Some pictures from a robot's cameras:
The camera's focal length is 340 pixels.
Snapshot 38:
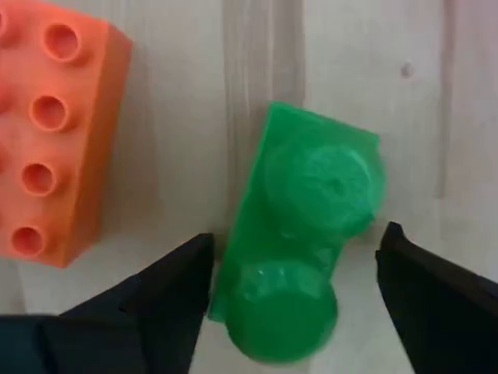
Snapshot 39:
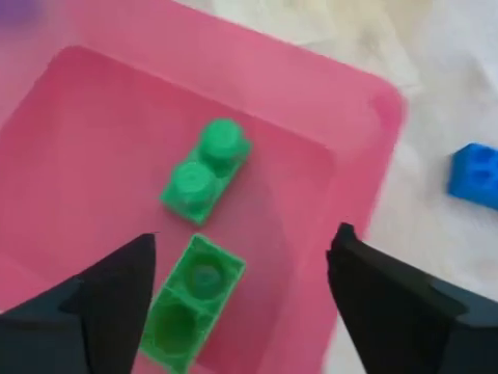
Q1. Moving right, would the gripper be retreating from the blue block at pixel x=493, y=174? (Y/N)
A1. N

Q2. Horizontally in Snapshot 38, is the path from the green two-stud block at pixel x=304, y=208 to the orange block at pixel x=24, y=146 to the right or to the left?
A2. left

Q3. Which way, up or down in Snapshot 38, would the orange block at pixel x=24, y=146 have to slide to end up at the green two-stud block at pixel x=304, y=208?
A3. down

